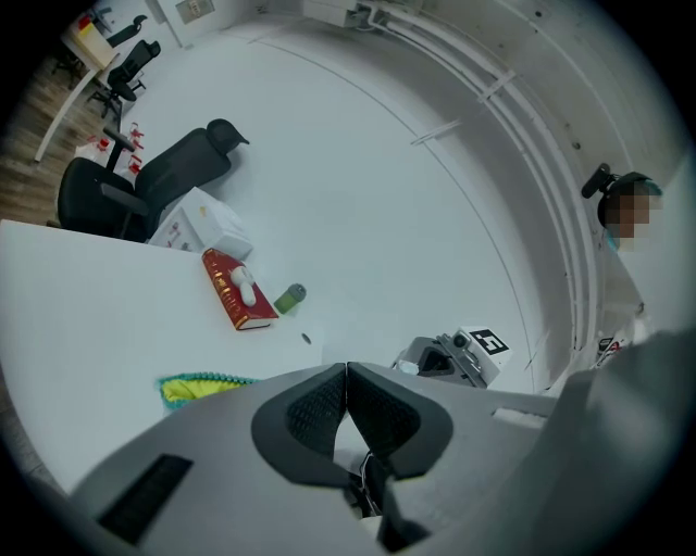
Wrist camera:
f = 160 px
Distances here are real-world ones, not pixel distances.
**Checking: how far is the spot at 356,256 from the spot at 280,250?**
16.5 inches

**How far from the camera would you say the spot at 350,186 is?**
34.9 inches

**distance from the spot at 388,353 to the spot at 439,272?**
23.8 inches

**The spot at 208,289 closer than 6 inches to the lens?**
no

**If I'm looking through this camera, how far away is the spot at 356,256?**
35.5 inches

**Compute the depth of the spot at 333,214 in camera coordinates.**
34.6 inches

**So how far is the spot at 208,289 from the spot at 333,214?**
27.9 inches

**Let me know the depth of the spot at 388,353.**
37.2 inches

